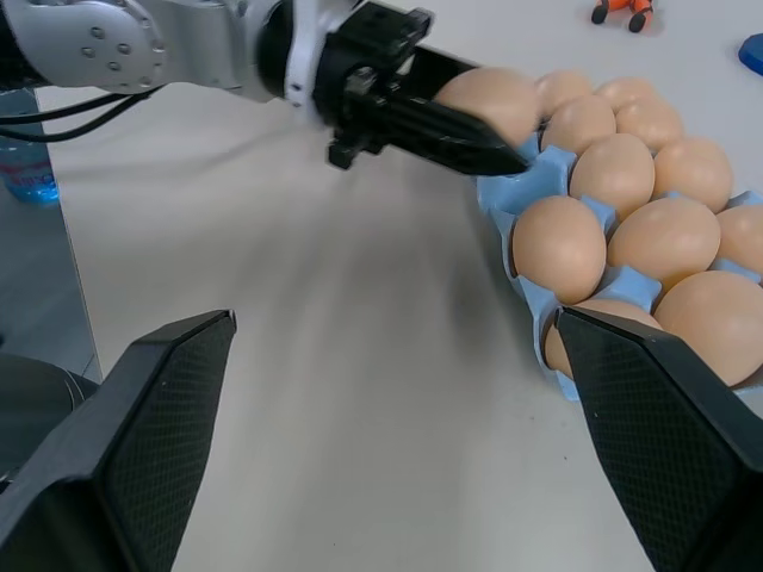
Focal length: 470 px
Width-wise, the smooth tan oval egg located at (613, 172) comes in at 0.038 m.
